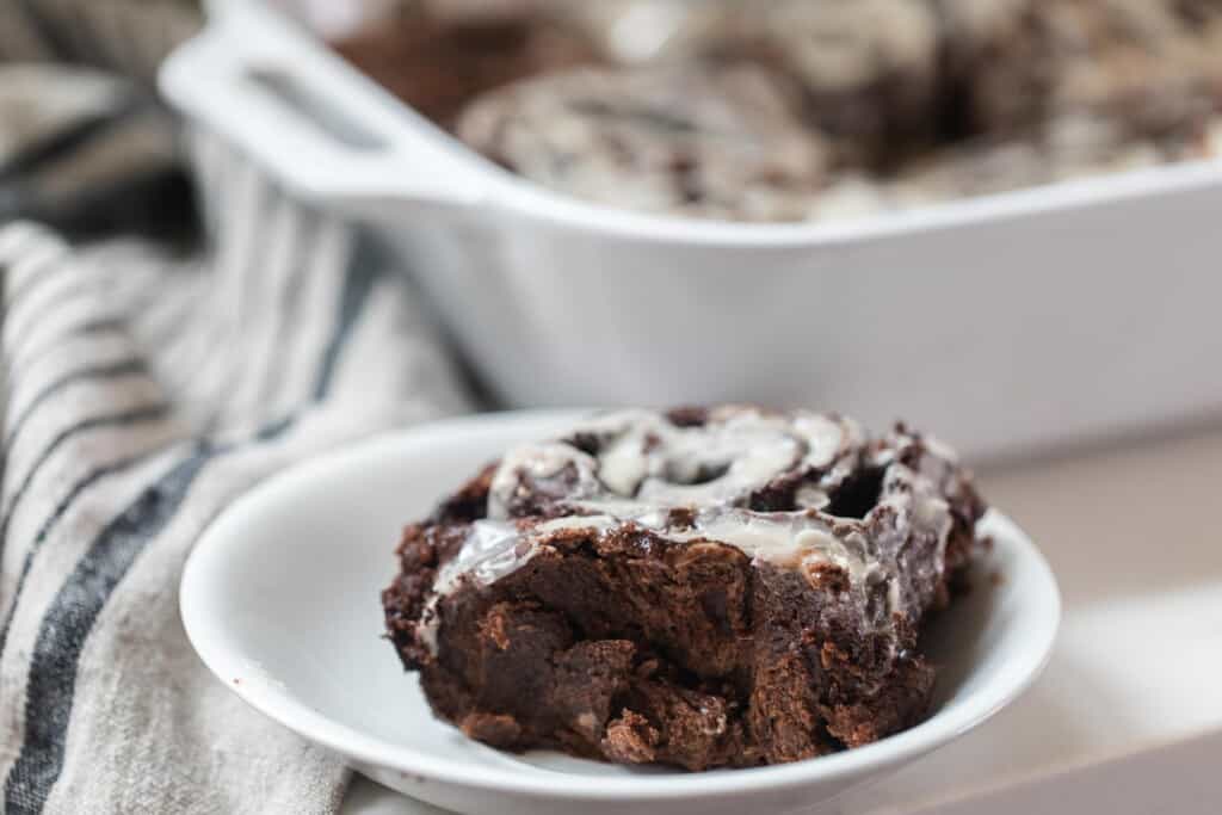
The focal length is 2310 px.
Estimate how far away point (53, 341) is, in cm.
48.4
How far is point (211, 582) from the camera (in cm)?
39.2
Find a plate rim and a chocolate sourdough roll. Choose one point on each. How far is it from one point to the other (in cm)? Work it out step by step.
Plate rim: at (563, 782), depth ≈ 34.1 cm
Chocolate sourdough roll: at (685, 587), depth ≈ 35.9 cm
Difference in the image plane ≈ 3.3 cm
Depth difference = 35.9 − 34.1 = 1.8 cm
Total distance = √(difference in the image plane² + depth difference²) = √(3.3² + 1.8²) = 3.8 cm
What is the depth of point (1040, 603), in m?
0.38
